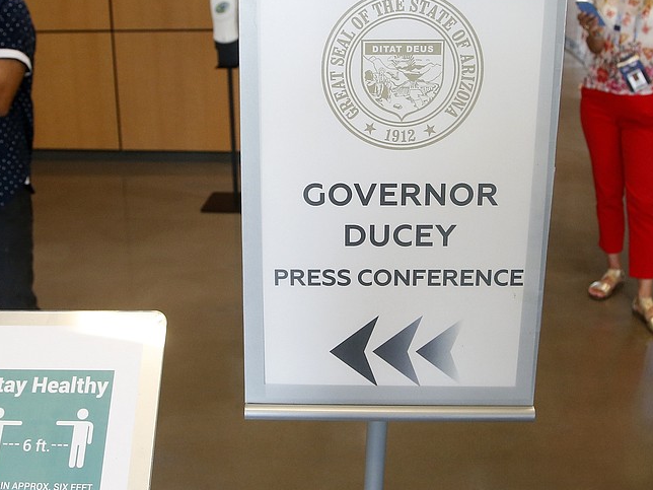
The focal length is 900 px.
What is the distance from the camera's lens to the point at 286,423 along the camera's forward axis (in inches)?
116

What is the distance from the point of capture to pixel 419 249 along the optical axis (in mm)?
1258

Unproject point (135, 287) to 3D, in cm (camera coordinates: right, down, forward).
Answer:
(-89, 20, 417)

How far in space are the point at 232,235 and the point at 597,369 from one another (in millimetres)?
2200

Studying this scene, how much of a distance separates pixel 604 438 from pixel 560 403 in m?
0.24

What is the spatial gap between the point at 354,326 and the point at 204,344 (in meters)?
2.36

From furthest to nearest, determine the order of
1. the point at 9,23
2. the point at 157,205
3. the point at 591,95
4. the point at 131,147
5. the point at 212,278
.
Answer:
the point at 131,147 → the point at 157,205 → the point at 212,278 → the point at 591,95 → the point at 9,23

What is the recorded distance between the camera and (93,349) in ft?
4.04

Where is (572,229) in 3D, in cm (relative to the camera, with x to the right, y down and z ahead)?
(133, -8, 494)

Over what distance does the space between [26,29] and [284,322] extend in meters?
1.49

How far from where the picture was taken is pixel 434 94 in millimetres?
1181

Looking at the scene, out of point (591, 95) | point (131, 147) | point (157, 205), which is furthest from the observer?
point (131, 147)

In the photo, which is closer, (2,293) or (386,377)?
(386,377)

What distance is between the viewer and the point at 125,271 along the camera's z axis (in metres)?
4.37

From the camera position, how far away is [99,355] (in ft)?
4.02

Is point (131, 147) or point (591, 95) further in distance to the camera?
point (131, 147)

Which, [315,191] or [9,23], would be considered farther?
[9,23]

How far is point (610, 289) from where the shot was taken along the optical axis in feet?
13.2

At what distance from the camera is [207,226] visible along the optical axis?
16.5 feet

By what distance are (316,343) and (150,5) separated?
531cm

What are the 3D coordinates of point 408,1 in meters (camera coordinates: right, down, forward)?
(0.10, -0.31, 1.15)

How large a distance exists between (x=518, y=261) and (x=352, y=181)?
0.85ft

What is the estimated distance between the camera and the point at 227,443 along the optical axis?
2.88 metres
